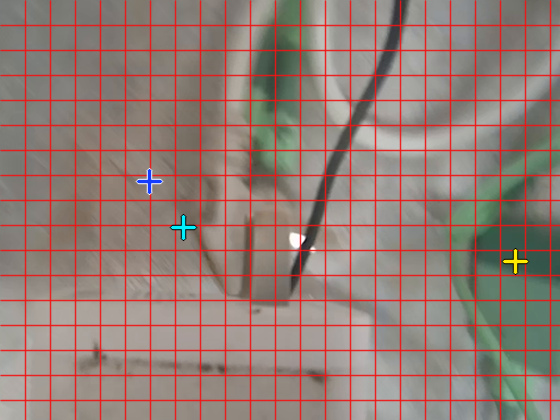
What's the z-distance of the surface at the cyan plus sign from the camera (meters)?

0.142

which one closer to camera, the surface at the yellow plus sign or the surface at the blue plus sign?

surface at the blue plus sign

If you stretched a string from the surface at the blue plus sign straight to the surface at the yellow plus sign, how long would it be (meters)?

0.125

